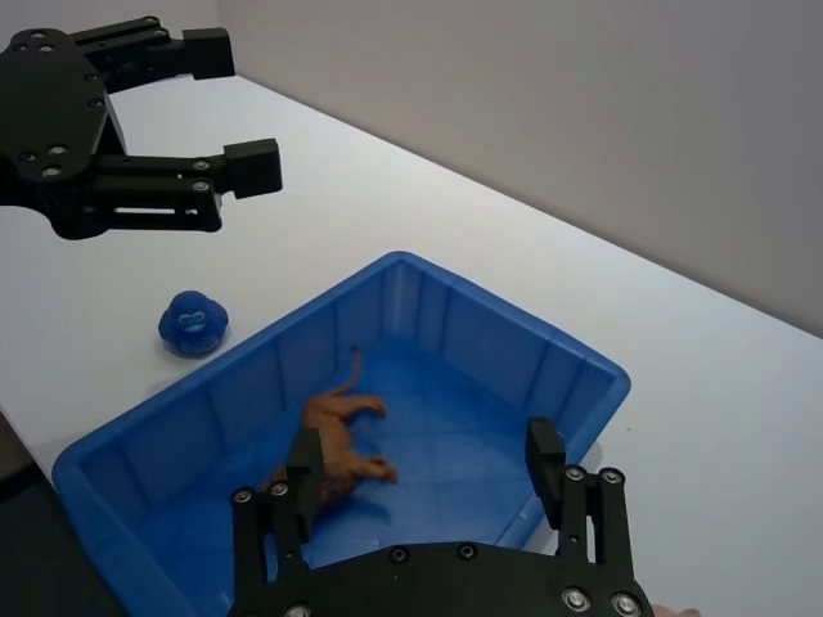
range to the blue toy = 34 centimetres
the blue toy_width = 4 centimetres
